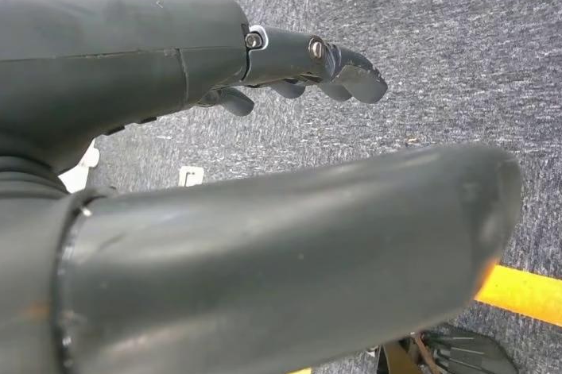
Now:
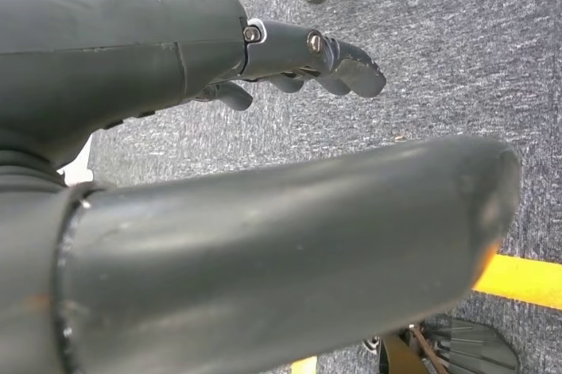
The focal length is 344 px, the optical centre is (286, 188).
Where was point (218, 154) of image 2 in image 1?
[226, 143]
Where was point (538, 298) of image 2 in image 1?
[544, 315]
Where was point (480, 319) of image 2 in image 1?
[482, 330]
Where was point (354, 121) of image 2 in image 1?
[368, 119]
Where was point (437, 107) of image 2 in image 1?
[455, 111]
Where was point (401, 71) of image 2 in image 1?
[419, 72]
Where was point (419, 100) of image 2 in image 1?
[436, 103]
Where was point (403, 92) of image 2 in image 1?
[420, 93]
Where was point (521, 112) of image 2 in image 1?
[542, 123]
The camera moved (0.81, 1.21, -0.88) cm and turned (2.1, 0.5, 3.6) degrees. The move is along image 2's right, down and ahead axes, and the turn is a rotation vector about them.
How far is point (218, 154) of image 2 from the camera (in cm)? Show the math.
In image 1: (226, 143)
Lens distortion: small
Without the rotation = (226, 143) rotated by (-2.1, -0.5, -3.6) degrees = (221, 160)
Parallax in y = 160 - 154 = 6 px, too small to triangulate
Estimated depth ≈ 72.1 cm
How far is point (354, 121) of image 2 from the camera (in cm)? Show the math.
In image 1: (368, 119)
Lens distortion: small
Without the rotation = (368, 119) rotated by (-2.1, -0.5, -3.6) degrees = (360, 127)
Parallax in x = 360 - 354 = 6 px, too small to triangulate
Estimated depth ≈ 55.3 cm
